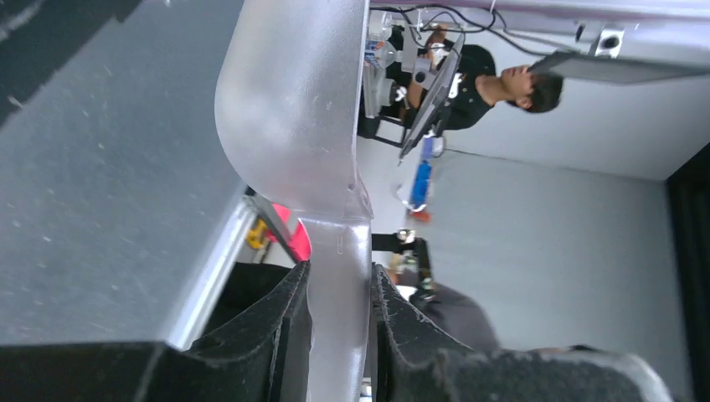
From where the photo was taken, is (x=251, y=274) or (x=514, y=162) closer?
(x=251, y=274)

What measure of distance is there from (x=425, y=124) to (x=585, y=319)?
2.640 m

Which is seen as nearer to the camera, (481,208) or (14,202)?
(14,202)

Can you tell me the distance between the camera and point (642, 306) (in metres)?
2.570

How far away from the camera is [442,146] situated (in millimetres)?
3173

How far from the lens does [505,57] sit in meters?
1.977

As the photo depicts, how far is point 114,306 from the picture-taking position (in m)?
0.492

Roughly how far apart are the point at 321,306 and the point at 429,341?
77 mm

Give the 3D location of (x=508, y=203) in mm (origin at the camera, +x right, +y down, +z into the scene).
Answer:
(1280, -11, 3104)

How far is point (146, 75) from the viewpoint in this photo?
0.463 meters

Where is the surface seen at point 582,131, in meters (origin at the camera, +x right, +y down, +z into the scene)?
(1.687, -0.551, 2.713)

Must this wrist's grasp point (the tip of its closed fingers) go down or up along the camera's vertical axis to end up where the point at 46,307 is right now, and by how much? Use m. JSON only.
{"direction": "down", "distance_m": 0.092}

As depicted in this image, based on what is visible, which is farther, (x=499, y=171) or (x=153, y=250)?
(x=499, y=171)

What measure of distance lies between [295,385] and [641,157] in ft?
11.283

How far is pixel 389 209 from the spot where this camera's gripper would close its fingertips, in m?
2.783

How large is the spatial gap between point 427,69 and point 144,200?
639 millimetres

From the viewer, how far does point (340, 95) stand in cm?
12.8

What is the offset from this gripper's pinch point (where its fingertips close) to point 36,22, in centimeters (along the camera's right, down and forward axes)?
(-29.7, -19.6, 18.8)

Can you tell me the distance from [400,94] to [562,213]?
2.169m

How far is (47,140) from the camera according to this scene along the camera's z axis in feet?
1.200

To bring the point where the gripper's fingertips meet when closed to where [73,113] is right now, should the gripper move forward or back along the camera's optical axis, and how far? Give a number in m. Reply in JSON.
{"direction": "forward", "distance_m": 0.236}

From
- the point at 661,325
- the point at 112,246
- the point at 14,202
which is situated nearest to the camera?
the point at 14,202

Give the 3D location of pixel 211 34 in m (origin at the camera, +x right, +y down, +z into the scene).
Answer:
(-0.235, -0.267, 0.562)

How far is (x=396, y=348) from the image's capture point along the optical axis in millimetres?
65

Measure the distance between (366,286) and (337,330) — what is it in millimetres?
21

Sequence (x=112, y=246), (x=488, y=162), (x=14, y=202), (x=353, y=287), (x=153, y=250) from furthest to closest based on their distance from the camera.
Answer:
(x=488, y=162) → (x=153, y=250) → (x=112, y=246) → (x=14, y=202) → (x=353, y=287)

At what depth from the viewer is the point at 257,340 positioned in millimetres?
71
